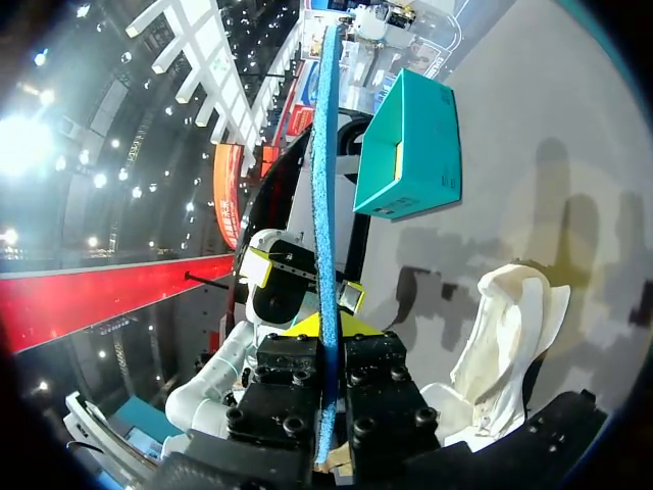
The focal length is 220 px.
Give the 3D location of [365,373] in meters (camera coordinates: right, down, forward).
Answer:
(0.013, 0.051, 0.068)

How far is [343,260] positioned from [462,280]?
2.387 metres

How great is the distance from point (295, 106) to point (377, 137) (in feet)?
21.990

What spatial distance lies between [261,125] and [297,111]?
130.8 centimetres

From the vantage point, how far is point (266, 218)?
2.712m

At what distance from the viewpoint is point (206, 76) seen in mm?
3993

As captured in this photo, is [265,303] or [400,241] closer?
[265,303]

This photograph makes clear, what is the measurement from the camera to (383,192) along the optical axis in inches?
17.00

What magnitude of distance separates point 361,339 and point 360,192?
65.4 centimetres

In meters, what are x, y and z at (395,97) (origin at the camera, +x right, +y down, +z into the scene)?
(0.170, -0.366, 0.473)

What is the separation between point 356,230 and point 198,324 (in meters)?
6.298

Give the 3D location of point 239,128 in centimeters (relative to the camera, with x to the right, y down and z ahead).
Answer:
(-302.4, -353.5, 604.5)

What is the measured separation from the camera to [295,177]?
2.728 m

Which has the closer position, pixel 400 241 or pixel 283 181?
pixel 400 241

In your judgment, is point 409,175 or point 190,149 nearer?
point 409,175

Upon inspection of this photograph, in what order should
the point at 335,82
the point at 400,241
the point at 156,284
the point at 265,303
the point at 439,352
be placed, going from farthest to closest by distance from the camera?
the point at 156,284
the point at 400,241
the point at 439,352
the point at 265,303
the point at 335,82

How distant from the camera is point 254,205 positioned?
2.593 m

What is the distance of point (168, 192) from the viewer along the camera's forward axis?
4451 millimetres

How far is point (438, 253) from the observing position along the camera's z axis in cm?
42.1

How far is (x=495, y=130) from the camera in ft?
0.862

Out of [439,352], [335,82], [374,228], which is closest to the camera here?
[335,82]

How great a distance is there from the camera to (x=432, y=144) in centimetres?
36.0

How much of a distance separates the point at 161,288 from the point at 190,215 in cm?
227.1
